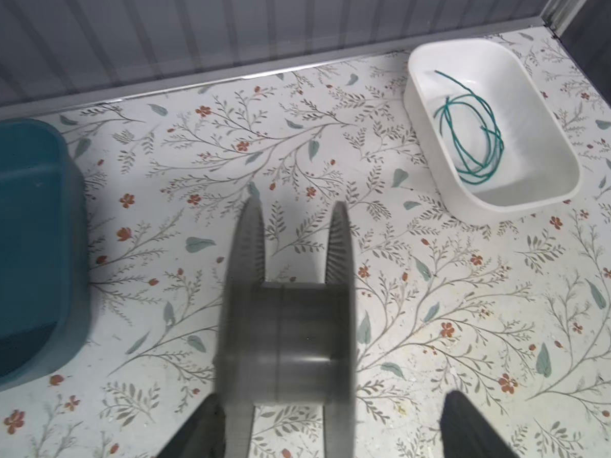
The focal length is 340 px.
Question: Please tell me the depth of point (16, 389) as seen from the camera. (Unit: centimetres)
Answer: 34.0 cm

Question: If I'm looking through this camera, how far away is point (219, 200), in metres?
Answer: 0.419 m

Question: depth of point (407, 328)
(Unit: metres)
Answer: 0.366 m

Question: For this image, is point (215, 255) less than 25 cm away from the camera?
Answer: no

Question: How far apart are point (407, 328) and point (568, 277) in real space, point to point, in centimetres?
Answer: 21.4 cm

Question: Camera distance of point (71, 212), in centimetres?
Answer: 34.4 cm

